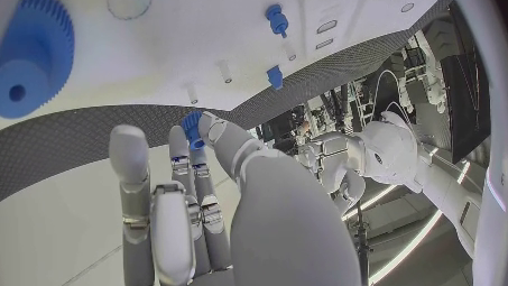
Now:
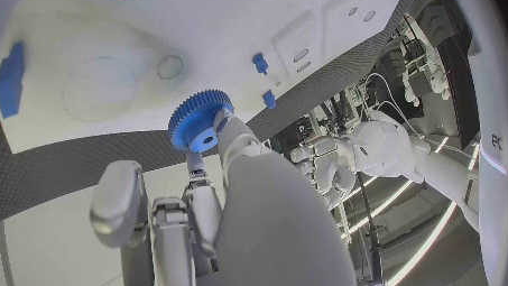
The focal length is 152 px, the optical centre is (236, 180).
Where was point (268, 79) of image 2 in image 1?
[280, 48]
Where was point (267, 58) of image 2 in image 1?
[288, 15]
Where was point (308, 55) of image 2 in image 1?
[334, 30]
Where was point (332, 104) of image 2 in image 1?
[331, 96]
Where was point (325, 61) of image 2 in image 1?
[347, 44]
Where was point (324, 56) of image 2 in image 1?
[348, 37]
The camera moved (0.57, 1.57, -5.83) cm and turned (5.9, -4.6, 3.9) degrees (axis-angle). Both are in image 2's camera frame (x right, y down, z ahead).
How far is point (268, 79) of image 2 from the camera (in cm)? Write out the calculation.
Same point in image 1: (280, 48)
Lens distortion: too large to triangulate
Depth by eye ~ 21.2 cm
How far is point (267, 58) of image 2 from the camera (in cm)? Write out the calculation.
Same point in image 1: (288, 15)
Lens distortion: too large to triangulate
Depth by eye ~ 16.4 cm
